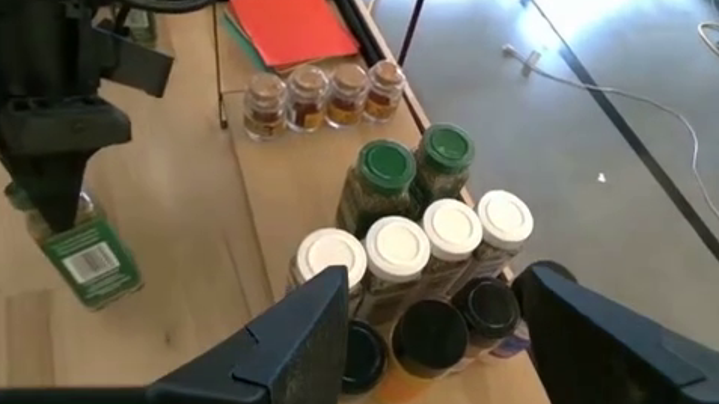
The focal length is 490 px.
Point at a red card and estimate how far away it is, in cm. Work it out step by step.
Pixel: (293, 20)
Opposite edges: (241, 37), (340, 16)
Size in the image = sqrt((340 - 241)^2 + (37 - 16)^2) = 101 px
Real size: about 13.8 cm
Distance from the camera = focal length * real size / size in the image = 490 * 13.8 / 101 = 67.0 cm
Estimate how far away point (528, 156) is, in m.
1.798
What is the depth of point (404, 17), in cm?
209.3
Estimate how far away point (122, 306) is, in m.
0.408
